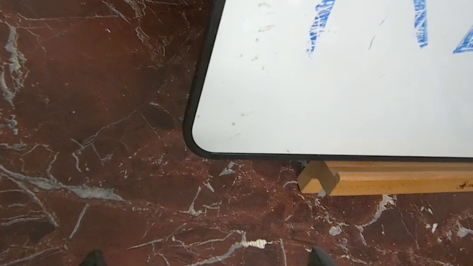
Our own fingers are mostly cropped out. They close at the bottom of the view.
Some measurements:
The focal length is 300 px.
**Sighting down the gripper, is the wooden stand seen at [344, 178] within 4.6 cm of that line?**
no

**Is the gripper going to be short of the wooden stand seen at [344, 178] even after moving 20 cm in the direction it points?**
no

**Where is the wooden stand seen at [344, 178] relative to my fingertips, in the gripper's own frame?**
right: 9.7 cm, down: 5.8 cm, forward: 10.0 cm

